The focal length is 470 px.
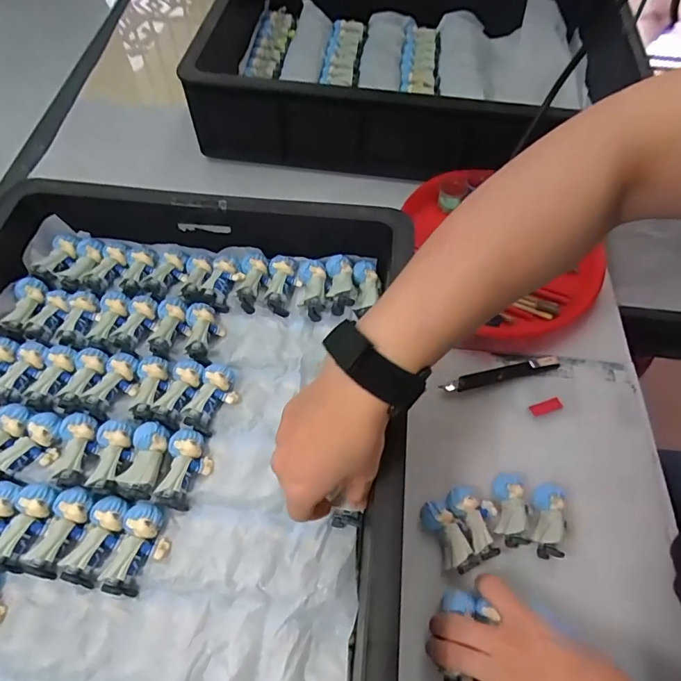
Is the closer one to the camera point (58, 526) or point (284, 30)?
point (58, 526)

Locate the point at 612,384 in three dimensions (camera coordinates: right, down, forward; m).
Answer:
(0.292, 0.047, 0.501)

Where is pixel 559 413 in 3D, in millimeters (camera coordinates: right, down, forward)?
(224, 74, 478)

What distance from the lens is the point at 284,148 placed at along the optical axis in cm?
63.7

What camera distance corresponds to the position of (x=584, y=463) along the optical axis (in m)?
0.454

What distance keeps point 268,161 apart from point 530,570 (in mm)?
582

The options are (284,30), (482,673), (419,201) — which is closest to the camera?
(482,673)

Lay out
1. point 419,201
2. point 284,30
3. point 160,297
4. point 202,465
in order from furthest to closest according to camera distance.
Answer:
1. point 284,30
2. point 419,201
3. point 160,297
4. point 202,465

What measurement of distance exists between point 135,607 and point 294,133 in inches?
21.56

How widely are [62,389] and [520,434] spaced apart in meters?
0.427

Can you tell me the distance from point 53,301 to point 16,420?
12.9cm

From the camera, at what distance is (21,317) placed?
44.8 cm

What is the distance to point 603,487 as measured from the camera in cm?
44.2

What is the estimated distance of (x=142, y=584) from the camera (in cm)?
34.7

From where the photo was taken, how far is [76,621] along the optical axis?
33.5cm

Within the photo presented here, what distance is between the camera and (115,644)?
12.98 inches

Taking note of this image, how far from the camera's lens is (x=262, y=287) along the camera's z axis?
0.478 metres

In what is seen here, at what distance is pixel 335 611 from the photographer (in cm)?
33.4

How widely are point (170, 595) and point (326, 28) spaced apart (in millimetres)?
860

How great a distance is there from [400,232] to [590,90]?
0.533m

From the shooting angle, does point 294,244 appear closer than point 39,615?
No

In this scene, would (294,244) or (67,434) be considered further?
(294,244)

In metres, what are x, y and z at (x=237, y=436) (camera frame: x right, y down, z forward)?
(-0.089, 0.082, 0.403)
